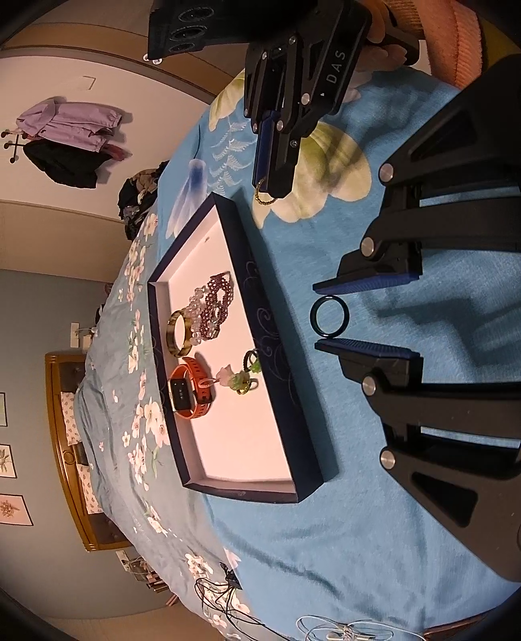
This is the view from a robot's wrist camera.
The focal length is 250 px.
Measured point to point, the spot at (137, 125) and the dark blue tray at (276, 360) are 1696 mm apart.
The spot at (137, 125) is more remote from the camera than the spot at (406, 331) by 919 mm.
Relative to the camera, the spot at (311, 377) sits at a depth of 174 mm.
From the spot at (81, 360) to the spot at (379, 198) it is 2350 mm.
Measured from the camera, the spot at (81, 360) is 1751 mm away.
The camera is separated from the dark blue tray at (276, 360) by 181 mm.
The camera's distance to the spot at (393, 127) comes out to 129 mm.
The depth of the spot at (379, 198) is 144 mm.
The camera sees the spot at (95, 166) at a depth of 1056 mm.
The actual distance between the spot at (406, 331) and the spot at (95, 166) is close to 1721 mm.
